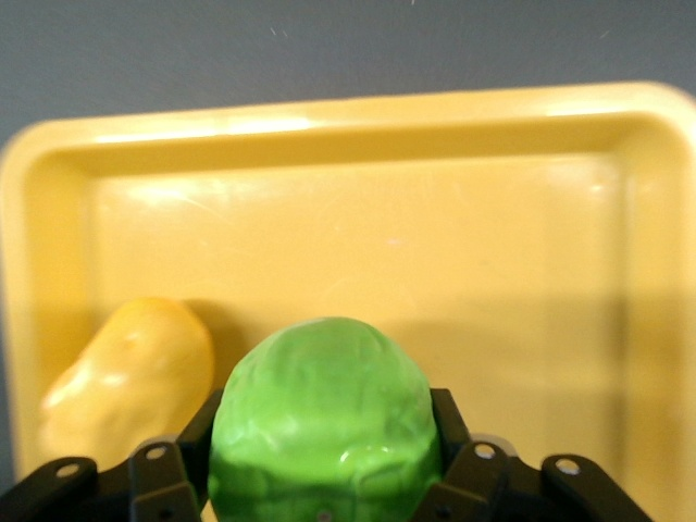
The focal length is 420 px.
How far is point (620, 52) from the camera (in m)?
0.205
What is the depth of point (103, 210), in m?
0.236
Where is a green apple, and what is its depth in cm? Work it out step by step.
Location: (324, 424)
Opposite edges: (214, 419), (434, 419)
Apparent size = 434 - 214 = 220 px
Actual size ≈ 6.5 cm
Distance from the camera = focal length · actual size / apparent size = 420 · 6.5 / 220 = 12.4 cm
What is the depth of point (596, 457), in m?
0.217
